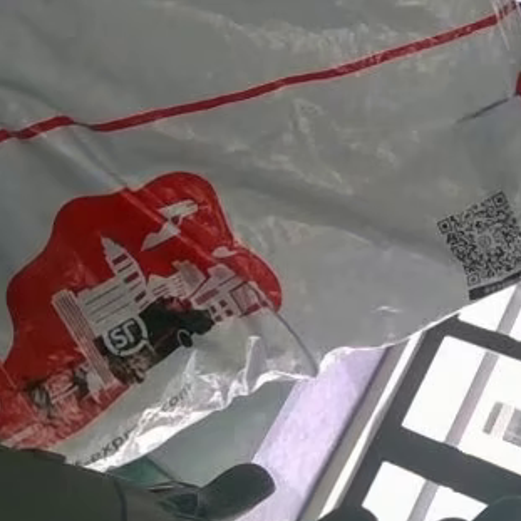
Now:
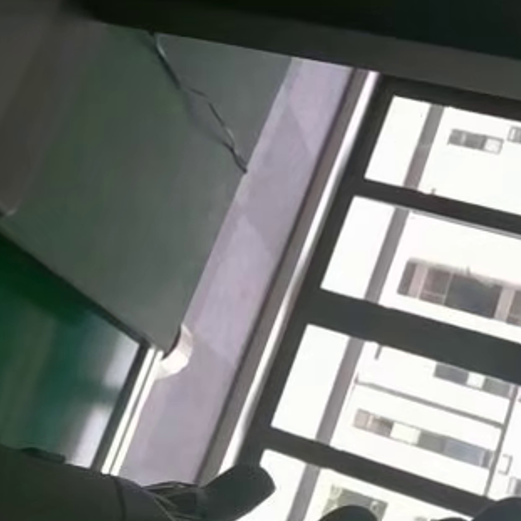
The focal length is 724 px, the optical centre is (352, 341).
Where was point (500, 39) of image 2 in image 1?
out of view
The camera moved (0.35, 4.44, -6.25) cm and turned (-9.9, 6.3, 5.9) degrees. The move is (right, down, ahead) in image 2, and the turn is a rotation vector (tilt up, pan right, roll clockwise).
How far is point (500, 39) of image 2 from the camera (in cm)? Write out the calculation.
Same point in image 1: out of view, so can't triangulate
Depth ≈ 37.3 cm
